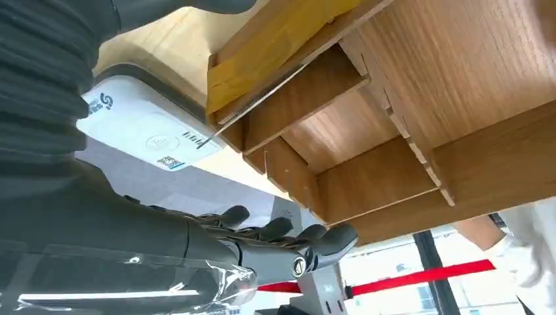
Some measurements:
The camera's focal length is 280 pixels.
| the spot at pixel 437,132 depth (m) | 0.22 |
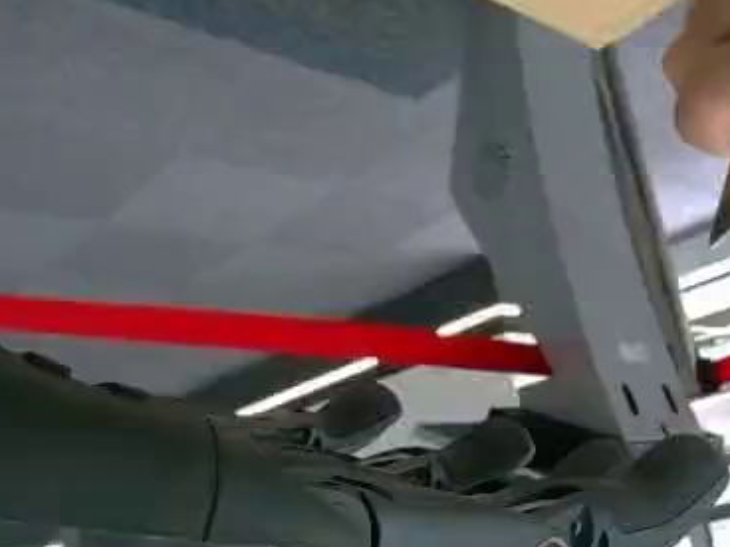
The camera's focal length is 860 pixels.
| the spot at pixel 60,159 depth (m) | 2.16 |
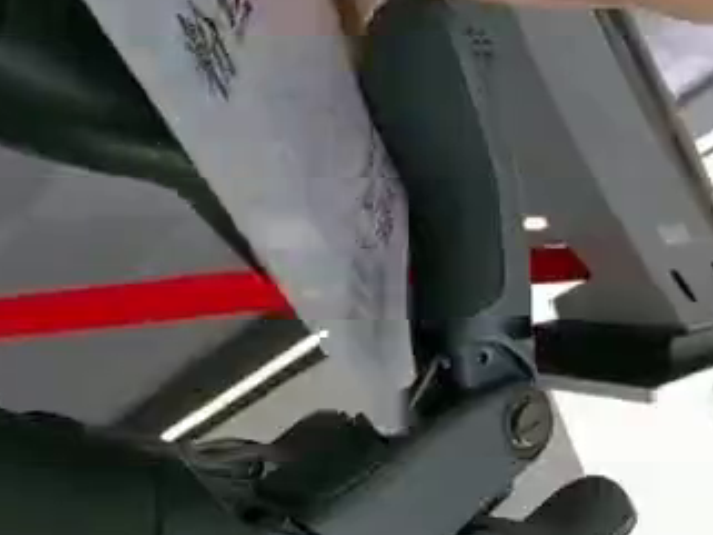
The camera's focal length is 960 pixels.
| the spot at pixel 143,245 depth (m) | 2.84 |
